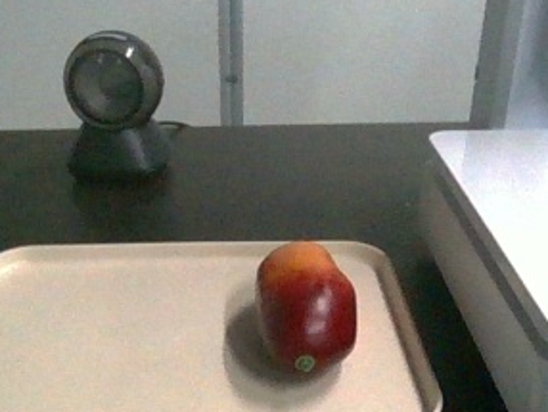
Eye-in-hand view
**Is distance camera to the spot at pixel 123,320 smaller than 300 millimeters? Write 1 for yes and 0 for no.**
0

**What's the depth of the spot at pixel 163,359 in this frame? Reply in plain English.**
The picture puts the spot at pixel 163,359 at a depth of 474 millimeters.

**What's the range from the camera to the spot at pixel 265,299? Reply in plain English.**
Along the camera's viewing axis, the spot at pixel 265,299 is 457 millimeters out.

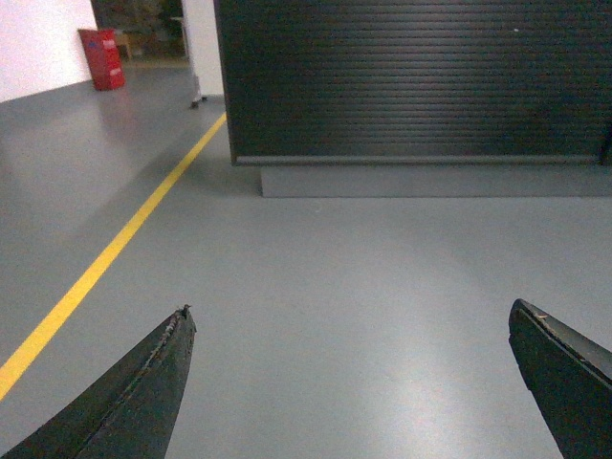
**Is distance camera to the spot at pixel 582,79 smaller than 2000 millimeters? Write 1 for yes and 0 for no.**
1

**What's the depth of the spot at pixel 371,21 in this frame? Reply in plain English.**
The picture puts the spot at pixel 371,21 at a depth of 1052 millimeters.

**What's the range from the camera to the spot at pixel 371,71? Reply in plain English.**
Along the camera's viewing axis, the spot at pixel 371,71 is 1114 millimeters out.

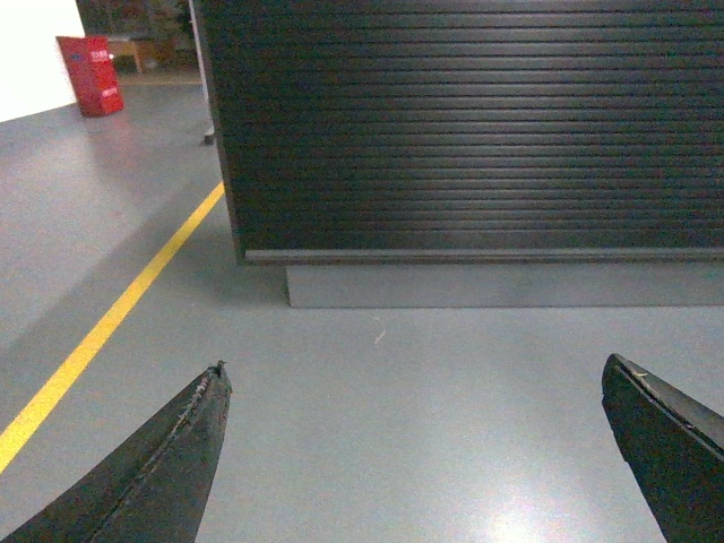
**Is distance camera to the spot at pixel 360,468 smaller than 400 millimeters? Write 1 for yes and 0 for no.**
0

**What's the depth of the spot at pixel 594,36 in this frame? Reply in plain English.**
The picture puts the spot at pixel 594,36 at a depth of 759 millimeters.

**What's the range from the camera to the spot at pixel 473,466? Reply in plain English.**
Along the camera's viewing axis, the spot at pixel 473,466 is 710 millimeters out.

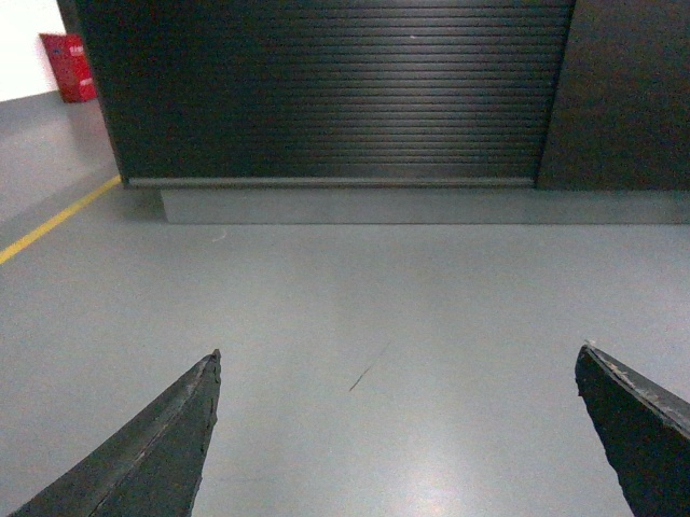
**Is distance camera to the spot at pixel 453,110 smaller than 700 millimeters? Write 1 for yes and 0 for no.**
0

**What's the depth of the spot at pixel 470,135 in this frame? Reply in plain English.**
The picture puts the spot at pixel 470,135 at a depth of 1289 millimeters.

**What's the range from the camera to the spot at pixel 378,71? Reply in plain English.**
Along the camera's viewing axis, the spot at pixel 378,71 is 1231 millimeters out.

